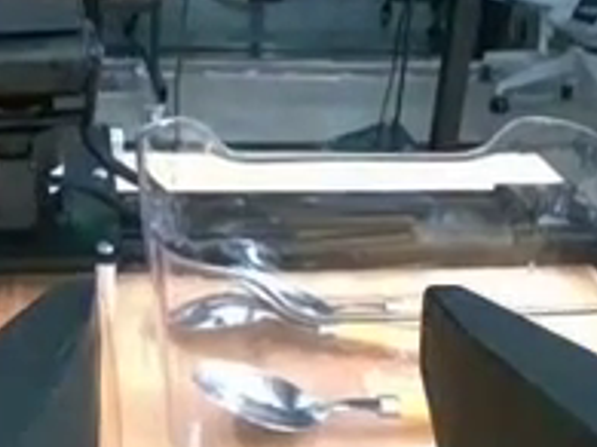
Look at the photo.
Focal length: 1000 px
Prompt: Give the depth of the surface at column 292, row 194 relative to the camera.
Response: 65.9 cm or so.

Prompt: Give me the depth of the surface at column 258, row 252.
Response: 62.2 cm.

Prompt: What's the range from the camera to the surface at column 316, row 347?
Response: 50.4 cm.

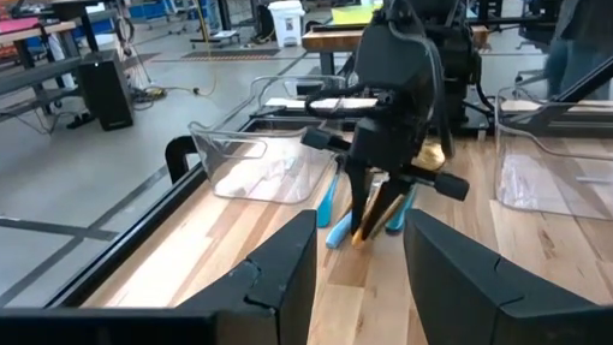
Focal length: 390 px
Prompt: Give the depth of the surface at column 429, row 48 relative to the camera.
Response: 30.9 cm or so.

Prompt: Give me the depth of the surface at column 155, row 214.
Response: 51.8 cm.

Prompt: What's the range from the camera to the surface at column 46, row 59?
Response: 383.1 cm.

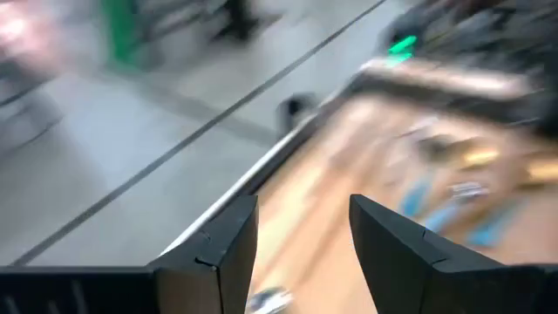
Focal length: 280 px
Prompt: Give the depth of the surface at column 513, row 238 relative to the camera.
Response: 34.8 cm or so.

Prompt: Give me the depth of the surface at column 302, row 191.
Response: 44.5 cm.

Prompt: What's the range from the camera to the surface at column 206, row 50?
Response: 341.4 cm.

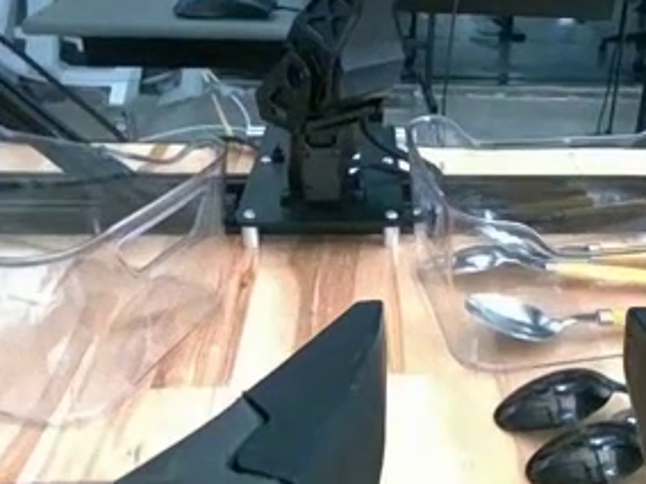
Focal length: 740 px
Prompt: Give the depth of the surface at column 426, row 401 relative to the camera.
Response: 41.1 cm or so.

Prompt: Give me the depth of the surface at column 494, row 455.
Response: 37.3 cm.

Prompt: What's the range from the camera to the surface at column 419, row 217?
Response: 55.8 cm.

